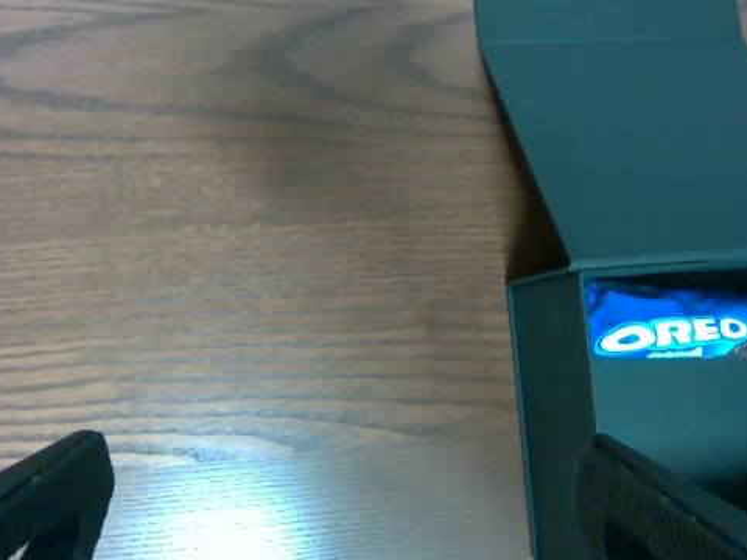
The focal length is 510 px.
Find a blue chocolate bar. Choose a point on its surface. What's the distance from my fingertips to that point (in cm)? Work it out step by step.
Where the fingertips would meet: pixel (333, 459), depth ≈ 9.5 cm
Blue chocolate bar: pixel (648, 321), depth ≈ 29.4 cm
Ahead = object depth - fingertip depth = 29.4 - 9.5 = 19.9 cm
Right of the fingertips ≈ 18.2 cm
Down from the fingertips ≈ -1.0 cm
Distance = √(ahead² + right² + down²) = √(19.9² + 18.2² + (-1.0)²) = 27.0 cm
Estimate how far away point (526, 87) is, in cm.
33.2
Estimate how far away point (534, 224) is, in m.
0.34
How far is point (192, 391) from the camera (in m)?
0.31
